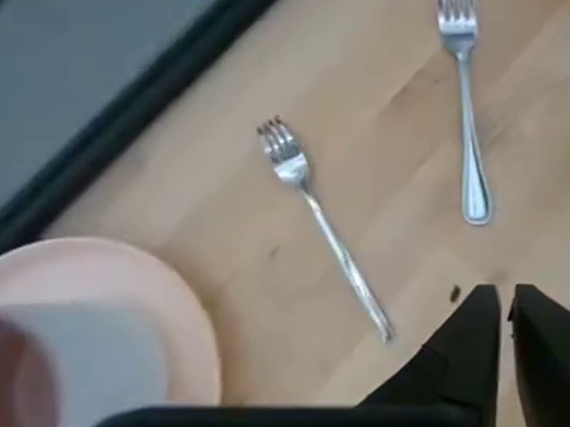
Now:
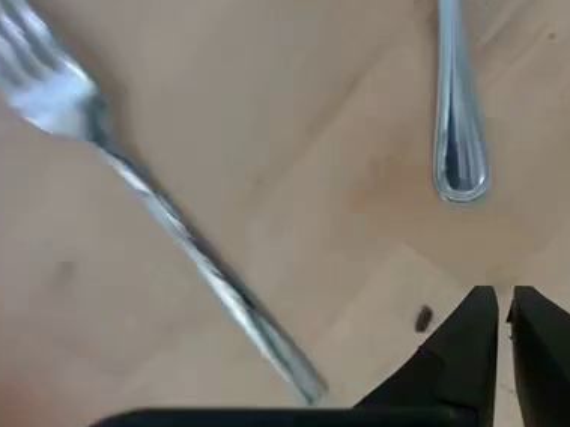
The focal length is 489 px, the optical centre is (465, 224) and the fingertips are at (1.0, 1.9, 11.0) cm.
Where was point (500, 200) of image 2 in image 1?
[500, 224]
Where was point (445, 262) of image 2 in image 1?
[469, 259]
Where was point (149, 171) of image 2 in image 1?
[321, 200]
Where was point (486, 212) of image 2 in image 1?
[492, 231]
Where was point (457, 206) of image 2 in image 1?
[476, 227]
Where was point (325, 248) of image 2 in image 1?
[403, 246]
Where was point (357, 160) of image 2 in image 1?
[422, 199]
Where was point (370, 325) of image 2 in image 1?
[423, 294]
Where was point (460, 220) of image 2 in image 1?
[477, 234]
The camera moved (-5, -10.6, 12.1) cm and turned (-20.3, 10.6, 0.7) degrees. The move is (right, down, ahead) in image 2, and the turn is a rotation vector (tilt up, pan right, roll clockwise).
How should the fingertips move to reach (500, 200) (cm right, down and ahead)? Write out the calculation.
Same point in image 1: (500, 224)
Lens distortion: small
Corrected for the turn = (500, 224) rotated by (20.3, -10.6, -0.7) degrees = (406, 42)
Shift in y = 42 - 200 = -158 px
Pixels from centre = 42 - 224 = -182 px
Depth = (focal length * move down - pixels from centre * move ahead) / shift = (489 * (-10.6) - (-182) * 12.1) / (-158) = (-5183.4 - (-2202.2)) / (-158) = -2981.2 / (-158) = 18.9 cm
Right of the camera = (x - centre x) * depth / focal length = (500 - 465) * 18.9 / 489 = 1.4 cm
Down from the camera = (y - centre y) * depth / focal length = (200 - 224) * 18.9 / 489 = -0.9 cm
From the fingertips = (right, down, depth) - fingertips = (1.4, -0.9, 18.9) - (1.0, 1.9, 11.0) = (0.4, -2.8, 7.9) cm
Between the fingers? no
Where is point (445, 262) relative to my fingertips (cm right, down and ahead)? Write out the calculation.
Same point in image 1: (469, 259)
Lens distortion: small
Corrected for the turn = (469, 259) rotated by (20.3, -10.6, -0.7) degrees = (374, 81)
Shift in y = 81 - 262 = -181 px
Pixels from centre = 81 - 224 = -143 px
Depth = (focal length * move down - pixels from centre * move ahead) / shift = (489 * (-10.6) - (-143) * 12.1) / (-181) = (-5183.4 - (-1730.3)) / (-181) = -3453.1 / (-181) = 19.1 cm
Right of the camera = (x - centre x) * depth / focal length = (445 - 465) * 19.1 / 489 = -0.8 cm
Down from the camera = (y - centre y) * depth / focal length = (262 - 224) * 19.1 / 489 = 1.5 cm
From the fingertips = (right, down, depth) - fingertips = (-0.8, 1.5, 19.1) - (1.0, 1.9, 11.0) = (-1.8, -0.4, 8.1) cm
Between the fingers? no
